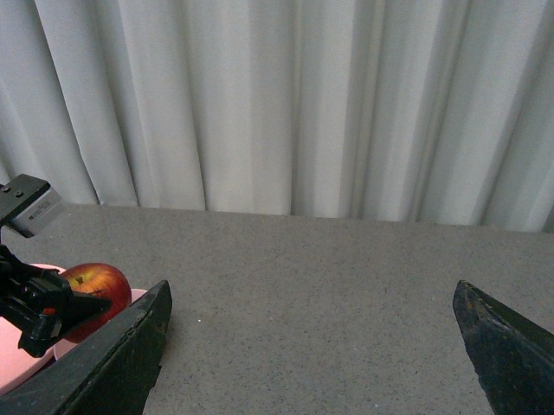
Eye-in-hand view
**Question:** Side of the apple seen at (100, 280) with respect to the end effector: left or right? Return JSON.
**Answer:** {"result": "left"}

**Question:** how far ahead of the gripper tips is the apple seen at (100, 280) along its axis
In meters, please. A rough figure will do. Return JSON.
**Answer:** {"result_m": 0.19}

